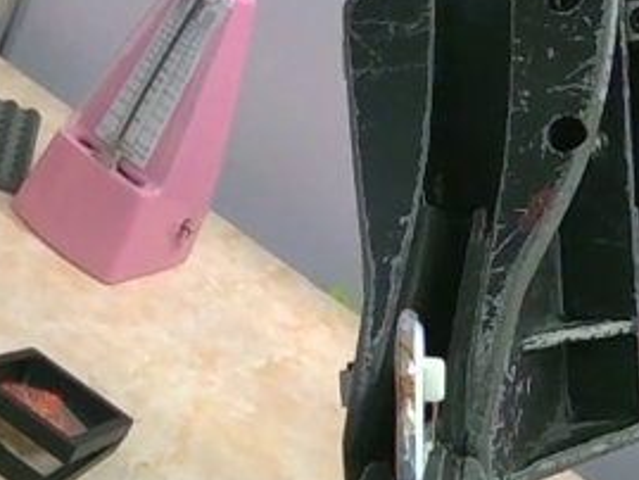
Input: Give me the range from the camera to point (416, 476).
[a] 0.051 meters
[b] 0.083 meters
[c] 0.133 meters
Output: c
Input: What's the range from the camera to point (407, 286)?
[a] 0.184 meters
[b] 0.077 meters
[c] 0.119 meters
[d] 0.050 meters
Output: a
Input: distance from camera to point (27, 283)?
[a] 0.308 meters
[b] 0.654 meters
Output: b
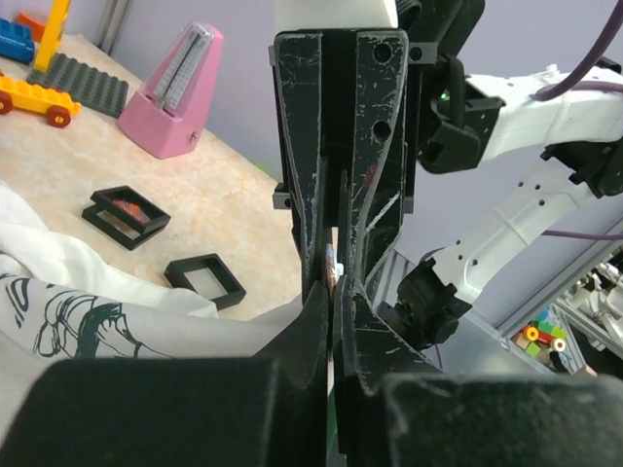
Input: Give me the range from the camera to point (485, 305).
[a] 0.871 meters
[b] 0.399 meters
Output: a
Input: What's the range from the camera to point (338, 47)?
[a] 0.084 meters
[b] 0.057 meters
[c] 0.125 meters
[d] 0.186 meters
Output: d
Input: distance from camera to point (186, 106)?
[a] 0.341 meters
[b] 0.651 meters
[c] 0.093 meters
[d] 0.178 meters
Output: b
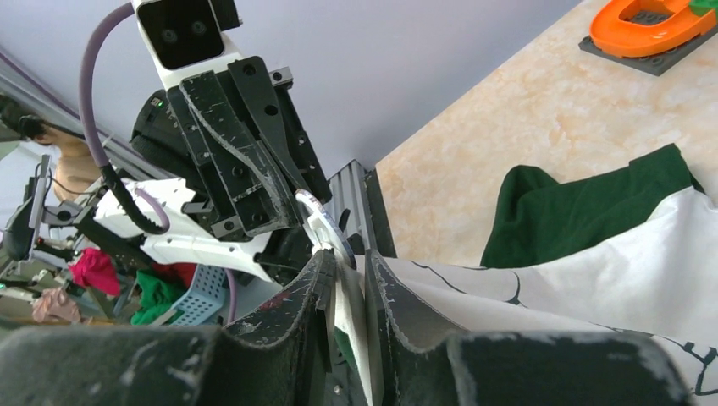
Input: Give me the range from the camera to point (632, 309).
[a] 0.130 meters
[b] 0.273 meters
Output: b
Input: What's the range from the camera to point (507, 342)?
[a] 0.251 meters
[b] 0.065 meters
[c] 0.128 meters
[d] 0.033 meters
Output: d
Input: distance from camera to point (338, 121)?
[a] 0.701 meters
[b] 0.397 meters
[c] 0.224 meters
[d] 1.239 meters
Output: a
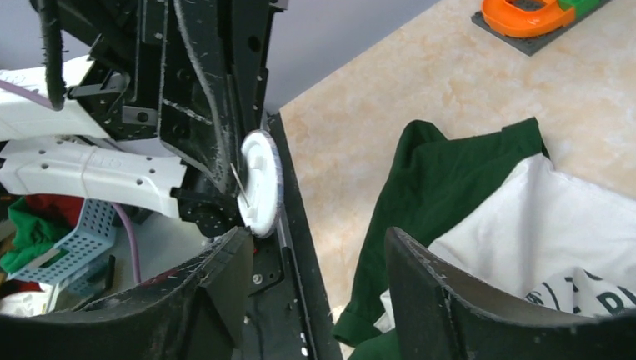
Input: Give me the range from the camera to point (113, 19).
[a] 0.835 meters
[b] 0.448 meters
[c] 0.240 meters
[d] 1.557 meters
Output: c
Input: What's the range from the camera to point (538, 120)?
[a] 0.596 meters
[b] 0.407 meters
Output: b
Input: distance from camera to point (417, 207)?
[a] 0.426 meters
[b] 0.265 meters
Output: a
